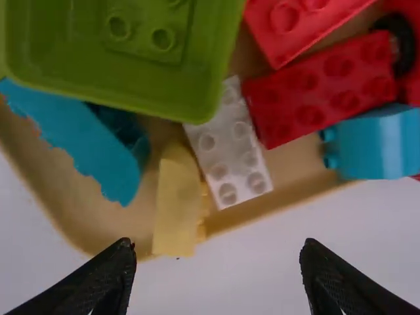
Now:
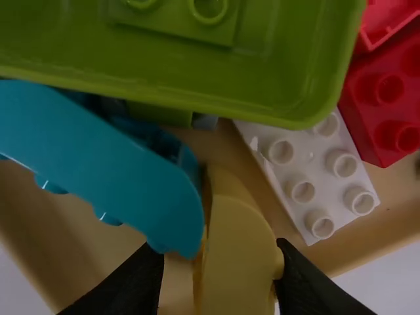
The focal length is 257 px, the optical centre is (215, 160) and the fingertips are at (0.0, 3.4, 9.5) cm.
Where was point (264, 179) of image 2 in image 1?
[198, 160]
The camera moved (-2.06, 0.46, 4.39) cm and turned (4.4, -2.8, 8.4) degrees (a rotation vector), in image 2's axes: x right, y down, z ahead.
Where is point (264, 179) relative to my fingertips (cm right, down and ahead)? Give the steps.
Same point in image 1: (198, 160)
Lens distortion: small
Without the rotation = (198, 160) rotated by (-4.4, 2.8, -8.4) degrees = (212, 181)
Shift in x = 212 - 264 = -52 px
Pixels from centre = 212 - 215 = -3 px
Depth = (focal length × move right - pixels from centre × move ahead) / shift = (257 × (-2.06) - (-3) × 4.39) / (-52) = (-529.42 - (-13.17)) / (-52) = -516.25 / (-52) = 9.9 cm
Right of the camera = (x - centre x) × depth / focal length = (264 - 215) × 9.9 / 257 = 1.9 cm
Down from the camera = (y - centre y) × depth / focal length = (179 - 160) × 9.9 / 257 = 0.7 cm
From the fingertips = (right, down, depth) - fingertips = (1.9, 0.7, 9.9) - (0.0, 3.4, 9.5) = (1.9, -2.7, 0.4) cm
Between the fingers? no
